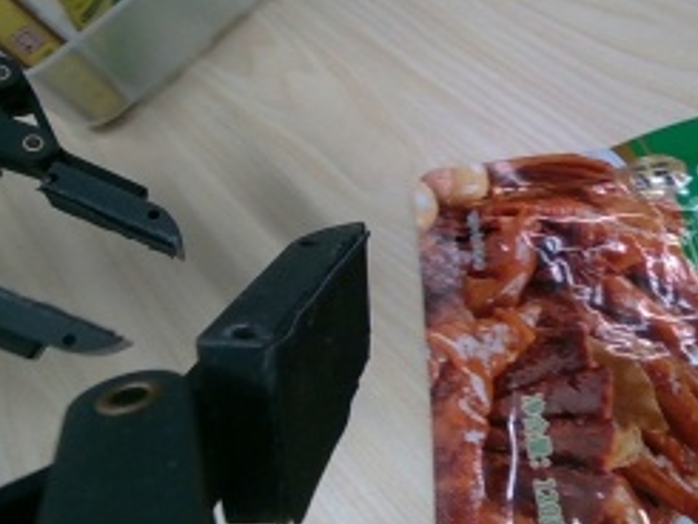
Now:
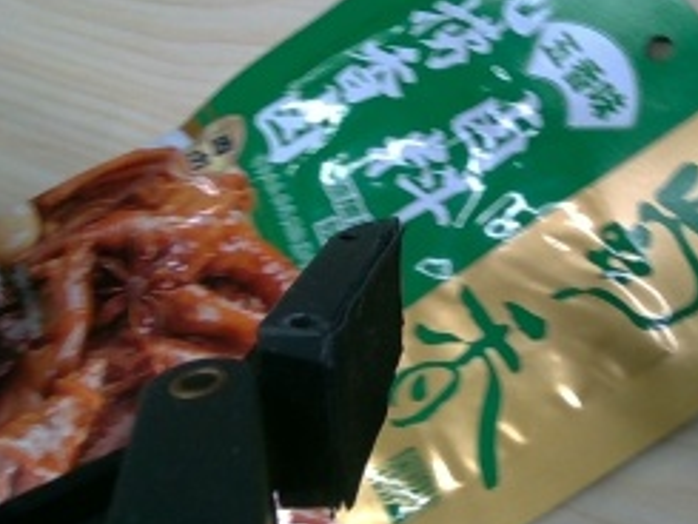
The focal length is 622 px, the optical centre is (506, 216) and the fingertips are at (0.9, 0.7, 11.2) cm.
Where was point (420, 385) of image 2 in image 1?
out of view
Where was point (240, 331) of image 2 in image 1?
[664, 328]
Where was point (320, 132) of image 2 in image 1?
out of view
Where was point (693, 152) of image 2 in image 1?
out of view
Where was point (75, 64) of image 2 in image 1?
[527, 68]
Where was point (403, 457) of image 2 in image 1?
out of view
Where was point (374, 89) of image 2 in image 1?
out of view
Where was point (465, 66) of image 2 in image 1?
out of view
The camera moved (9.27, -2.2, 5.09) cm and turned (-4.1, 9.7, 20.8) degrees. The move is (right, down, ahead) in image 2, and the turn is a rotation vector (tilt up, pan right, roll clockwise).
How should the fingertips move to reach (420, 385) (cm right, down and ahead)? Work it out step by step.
In image 1: out of view, so can't triangulate
Depth by eye ≈ 15.2 cm
Right of the camera = (x − centre x) × depth / focal length = (420 − 506) × 15.2 / 622 = -2.1 cm
Down from the camera = (y − centre y) × depth / focal length = (385 − 216) × 15.2 / 622 = 4.1 cm
From the fingertips = (right, down, depth) − fingertips = (-2.1, 4.1, 15.2) − (0.9, 0.7, 11.2) = (-3.0, 3.4, 4.0) cm
Is that point where the fingertips would close? no
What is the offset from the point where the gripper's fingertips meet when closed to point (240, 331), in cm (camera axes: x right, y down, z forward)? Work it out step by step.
In image 1: (664, 328)
Lens distortion: small
Without the rotation = (664, 328) rotated by (4.1, -9.7, -20.8) degrees = (577, 238)
Parallax in x = 577 − 240 = 337 px
Pixels from centre = 577 − 506 = 71 px
Depth = (focal length × move right − pixels from centre × move ahead) / parallax = (622 × 9.27 − 71 × 5.09) / 337 = (5765.94 − 361.39) / 337 = 5404.55 / 337 = 16.0 cm
Right of the camera = (x − centre x) × depth / focal length = (240 − 506) × 16.0 / 622 = -6.8 cm
Down from the camera = (y − centre y) × depth / focal length = (331 − 216) × 16.0 / 622 = 3.0 cm
From the fingertips = (right, down, depth) − fingertips = (-6.8, 3.0, 16.0) − (0.9, 0.7, 11.2) = (-7.7, 2.3, 4.8) cm
Is that point where the fingertips would close? no
